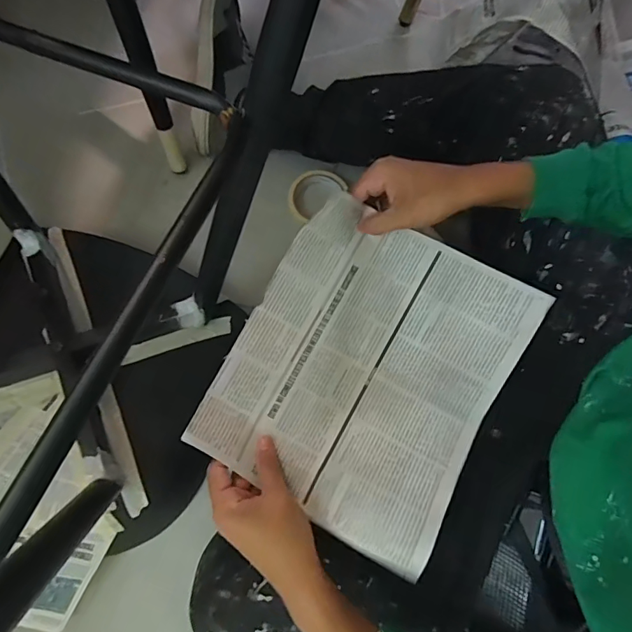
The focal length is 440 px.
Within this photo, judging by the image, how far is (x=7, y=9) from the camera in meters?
0.70

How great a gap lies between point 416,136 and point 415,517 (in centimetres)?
45.4

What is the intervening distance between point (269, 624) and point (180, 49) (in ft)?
2.91

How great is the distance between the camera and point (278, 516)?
1.301 ft

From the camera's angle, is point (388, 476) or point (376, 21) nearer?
point (388, 476)

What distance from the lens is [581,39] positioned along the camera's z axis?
20.41 inches

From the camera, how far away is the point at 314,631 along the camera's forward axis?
364mm

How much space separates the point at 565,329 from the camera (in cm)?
48.3

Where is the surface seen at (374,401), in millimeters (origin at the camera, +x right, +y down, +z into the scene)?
(61, 90, 470)

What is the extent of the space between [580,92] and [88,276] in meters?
0.67

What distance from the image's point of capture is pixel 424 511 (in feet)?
1.38

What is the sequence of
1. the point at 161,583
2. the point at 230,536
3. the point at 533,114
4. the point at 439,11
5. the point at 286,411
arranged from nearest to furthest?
1. the point at 230,536
2. the point at 286,411
3. the point at 533,114
4. the point at 161,583
5. the point at 439,11

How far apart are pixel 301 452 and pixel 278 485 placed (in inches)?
1.86

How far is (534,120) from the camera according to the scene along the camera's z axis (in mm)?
508

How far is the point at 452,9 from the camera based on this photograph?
782mm

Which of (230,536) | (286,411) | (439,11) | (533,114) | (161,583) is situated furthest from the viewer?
(439,11)

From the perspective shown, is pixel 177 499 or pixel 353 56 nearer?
pixel 177 499

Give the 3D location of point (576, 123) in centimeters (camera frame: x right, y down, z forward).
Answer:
(28.9, -21.4, 49.1)

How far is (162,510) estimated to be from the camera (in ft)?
2.00

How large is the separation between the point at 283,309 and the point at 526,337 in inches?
9.72

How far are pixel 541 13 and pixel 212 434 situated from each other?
22.65 inches

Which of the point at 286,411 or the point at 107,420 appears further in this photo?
the point at 107,420

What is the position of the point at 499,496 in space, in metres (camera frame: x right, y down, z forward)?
(0.191, 0.188, 0.470)
